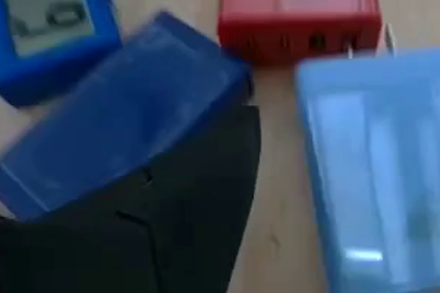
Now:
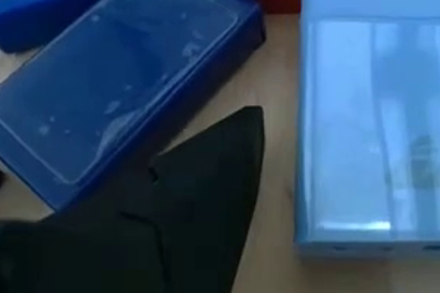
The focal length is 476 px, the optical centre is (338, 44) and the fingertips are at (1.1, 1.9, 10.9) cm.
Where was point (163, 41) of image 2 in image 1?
[162, 101]
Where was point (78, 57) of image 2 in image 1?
[85, 117]
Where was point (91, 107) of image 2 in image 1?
[97, 164]
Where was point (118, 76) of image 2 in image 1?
[122, 134]
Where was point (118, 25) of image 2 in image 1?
[121, 87]
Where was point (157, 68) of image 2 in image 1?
[157, 125]
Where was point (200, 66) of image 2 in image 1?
[196, 122]
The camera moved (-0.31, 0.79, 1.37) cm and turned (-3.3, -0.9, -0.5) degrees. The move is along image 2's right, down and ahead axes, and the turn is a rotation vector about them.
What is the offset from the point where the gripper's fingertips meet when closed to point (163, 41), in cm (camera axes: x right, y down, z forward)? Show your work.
Same point in image 1: (162, 101)
Lens distortion: small
Corrected for the turn = (162, 101) rotated by (3.3, 0.9, 0.5) degrees = (171, 72)
Parallax in y = 72 − 41 = 31 px
Pixels from centre = 72 − 44 = 28 px
Depth = (focal length × move down − pixels from centre × move ahead) / parallax = (476 × 0.79 − 28 × 1.37) / 31 = (376.04 − 38.36) / 31 = 337.68 / 31 = 10.9 cm
Right of the camera = (x − centre x) × depth / focal length = (163 − 338) × 10.9 / 476 = -4.0 cm
Down from the camera = (y − centre y) × depth / focal length = (41 − 44) × 10.9 / 476 = -0.1 cm
From the fingertips = (right, down, depth) − fingertips = (-4.0, -0.1, 10.9) − (1.1, 1.9, 10.9) = (-5.1, -2.0, 0.0) cm
If I closed now, would that point be between the fingertips? no
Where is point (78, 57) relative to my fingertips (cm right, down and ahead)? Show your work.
Same point in image 1: (85, 117)
Lens distortion: small
Corrected for the turn = (85, 117) rotated by (3.3, 0.9, 0.5) degrees = (96, 87)
Parallax in y = 87 − 57 = 30 px
Pixels from centre = 87 − 44 = 43 px
Depth = (focal length × move down − pixels from centre × move ahead) / parallax = (476 × 0.79 − 43 × 1.37) / 30 = (376.04 − 58.91) / 30 = 317.13 / 30 = 10.6 cm
Right of the camera = (x − centre x) × depth / focal length = (78 − 338) × 10.6 / 476 = -5.8 cm
Down from the camera = (y − centre y) × depth / focal length = (57 − 44) × 10.6 / 476 = 0.3 cm
From the fingertips = (right, down, depth) − fingertips = (-5.8, 0.3, 10.6) − (1.1, 1.9, 10.9) = (-6.9, -1.6, -0.3) cm
If I closed now, would that point be between the fingertips? no
